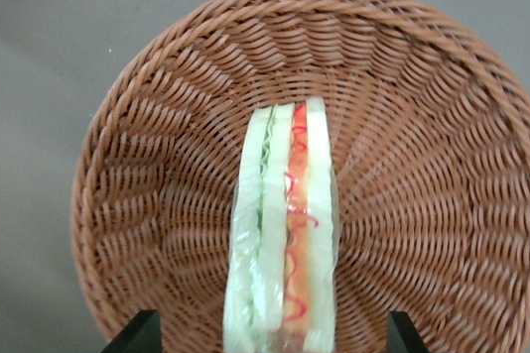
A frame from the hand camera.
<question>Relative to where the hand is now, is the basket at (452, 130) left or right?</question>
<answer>Right</answer>
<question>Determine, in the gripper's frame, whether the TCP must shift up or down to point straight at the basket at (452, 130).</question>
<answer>Up</answer>
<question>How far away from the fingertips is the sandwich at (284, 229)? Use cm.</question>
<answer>4.0 centimetres</answer>
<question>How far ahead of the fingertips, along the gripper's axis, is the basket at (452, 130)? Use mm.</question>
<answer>100 millimetres</answer>
